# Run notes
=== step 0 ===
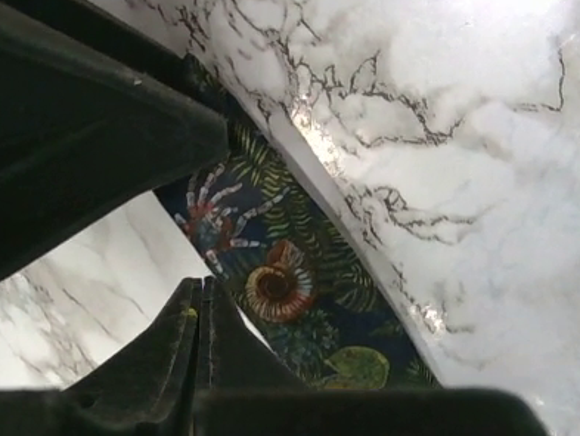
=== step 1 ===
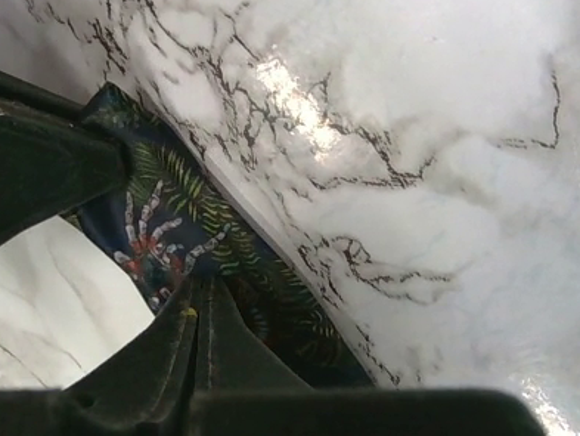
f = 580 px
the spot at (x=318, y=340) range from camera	14.6cm
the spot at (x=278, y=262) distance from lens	14.5cm
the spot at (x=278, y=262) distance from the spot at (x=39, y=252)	7.9cm
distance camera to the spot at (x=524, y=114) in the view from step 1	11.9cm
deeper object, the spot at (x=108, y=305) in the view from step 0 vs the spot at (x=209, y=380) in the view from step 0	the spot at (x=108, y=305) in the view from step 0
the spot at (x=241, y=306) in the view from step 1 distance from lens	14.8cm
